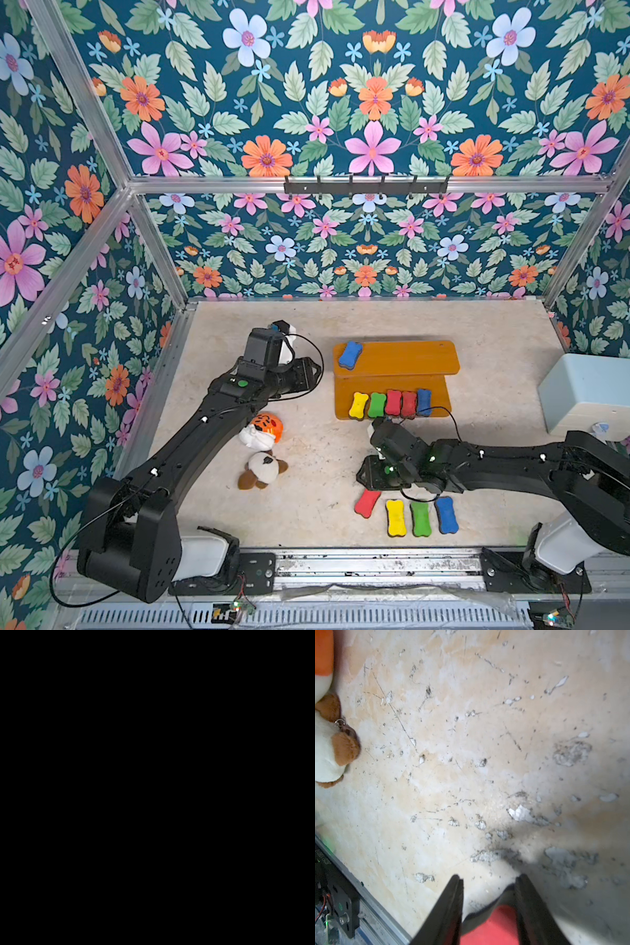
Tell me whether the plush toys at (x=316, y=750) is above or below the gripper axis in the wrist view, and how far. [m] Answer in a sentence.
The gripper's vertical error to the plush toys at (x=316, y=750), expressed in its own frame, is 0.038 m up.

So is the plush toys at (x=316, y=750) left of the fingers, or right of them? Answer in a sentence.
To reach the plush toys at (x=316, y=750), the hand has to go left.

Is the gripper going to be short of the plush toys at (x=316, y=750) even after moving 0.21 m in the direction it points?
nope

